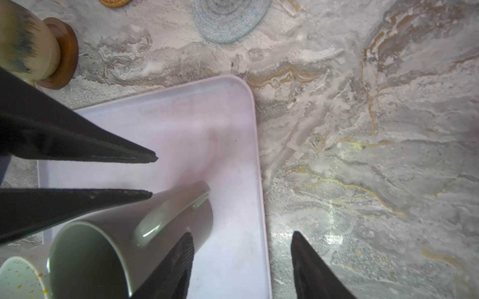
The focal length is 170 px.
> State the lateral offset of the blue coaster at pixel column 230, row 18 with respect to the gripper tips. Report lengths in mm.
Left: 13 mm.
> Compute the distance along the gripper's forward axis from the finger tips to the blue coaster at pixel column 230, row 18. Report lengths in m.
0.180 m.
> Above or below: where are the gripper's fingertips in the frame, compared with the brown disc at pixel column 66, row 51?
Below.
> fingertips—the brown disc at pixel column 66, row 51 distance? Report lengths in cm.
38.3 cm.
